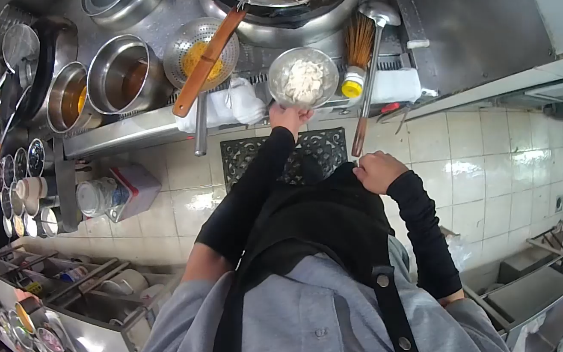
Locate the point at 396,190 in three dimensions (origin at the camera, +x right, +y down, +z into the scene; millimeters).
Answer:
(198, 24, 422)

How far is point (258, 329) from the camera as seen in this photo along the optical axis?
0.684ft

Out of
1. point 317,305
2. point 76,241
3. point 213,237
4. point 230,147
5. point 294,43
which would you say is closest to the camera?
point 317,305

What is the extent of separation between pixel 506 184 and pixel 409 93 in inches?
61.47

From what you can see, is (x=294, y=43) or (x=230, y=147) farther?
(x=230, y=147)

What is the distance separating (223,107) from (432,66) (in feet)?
2.14

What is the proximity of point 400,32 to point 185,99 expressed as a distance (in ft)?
2.34

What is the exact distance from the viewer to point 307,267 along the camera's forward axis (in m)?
0.30

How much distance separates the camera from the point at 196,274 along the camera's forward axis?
0.36 m

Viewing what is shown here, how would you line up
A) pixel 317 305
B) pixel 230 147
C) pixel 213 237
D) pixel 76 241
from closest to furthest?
pixel 317 305, pixel 213 237, pixel 230 147, pixel 76 241

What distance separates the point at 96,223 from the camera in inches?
69.36

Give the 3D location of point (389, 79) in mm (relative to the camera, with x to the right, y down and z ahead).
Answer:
(312, -283, 684)

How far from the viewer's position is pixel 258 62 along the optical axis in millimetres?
773

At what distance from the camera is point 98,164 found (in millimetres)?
1655

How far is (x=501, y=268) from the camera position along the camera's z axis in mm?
1434

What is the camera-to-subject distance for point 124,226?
1704 mm

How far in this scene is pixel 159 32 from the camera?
0.77 m

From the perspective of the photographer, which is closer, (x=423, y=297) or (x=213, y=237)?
(x=423, y=297)

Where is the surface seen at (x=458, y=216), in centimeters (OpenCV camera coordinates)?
(120.6, 27.2, 148.8)

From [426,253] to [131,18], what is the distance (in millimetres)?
1189

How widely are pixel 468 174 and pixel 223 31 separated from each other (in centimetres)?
171.7

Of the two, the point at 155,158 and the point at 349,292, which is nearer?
the point at 349,292

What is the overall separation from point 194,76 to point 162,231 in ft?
4.75
